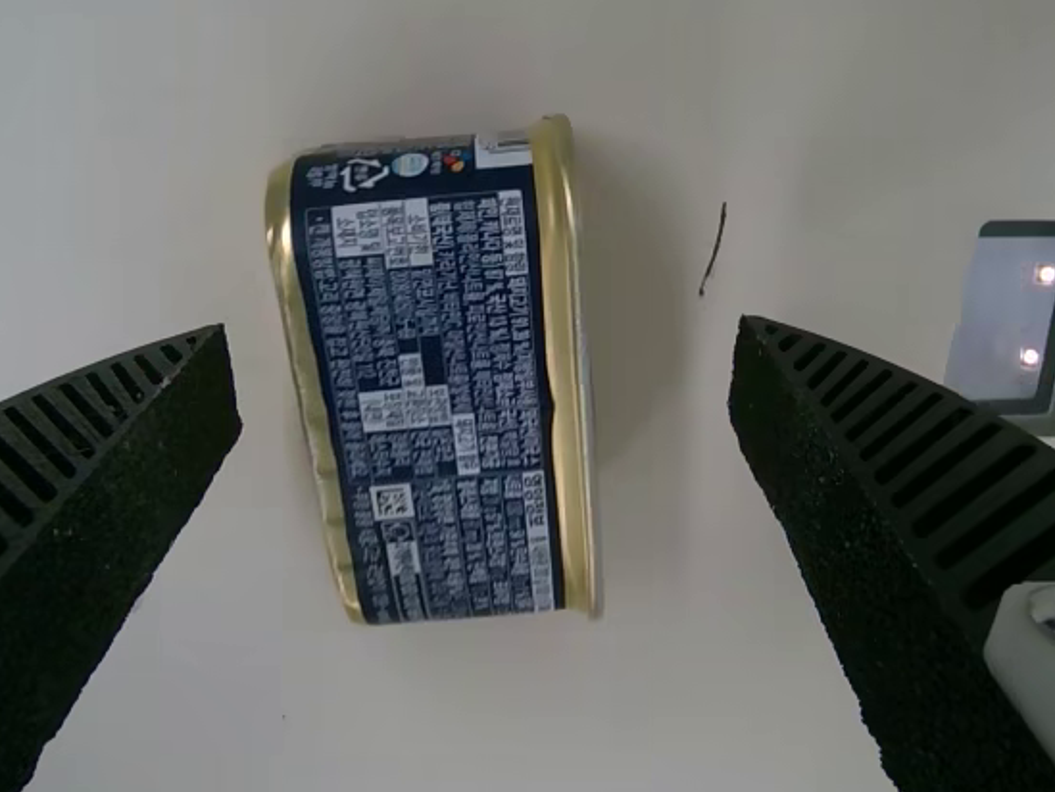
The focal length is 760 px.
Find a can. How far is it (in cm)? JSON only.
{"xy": [423, 256], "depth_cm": 12.0}
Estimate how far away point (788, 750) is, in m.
0.24
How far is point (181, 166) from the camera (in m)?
0.16
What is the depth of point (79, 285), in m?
0.16
